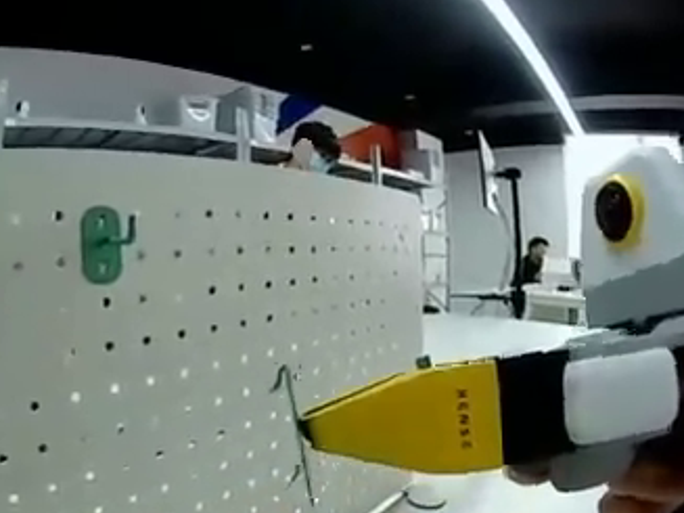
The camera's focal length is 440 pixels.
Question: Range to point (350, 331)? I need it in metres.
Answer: 0.410 metres

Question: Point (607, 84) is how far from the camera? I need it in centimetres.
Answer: 387.1 centimetres

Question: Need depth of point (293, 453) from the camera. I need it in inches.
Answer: 13.7 inches

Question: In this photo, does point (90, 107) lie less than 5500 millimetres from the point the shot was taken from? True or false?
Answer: true

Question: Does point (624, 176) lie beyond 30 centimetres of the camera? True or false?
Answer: false

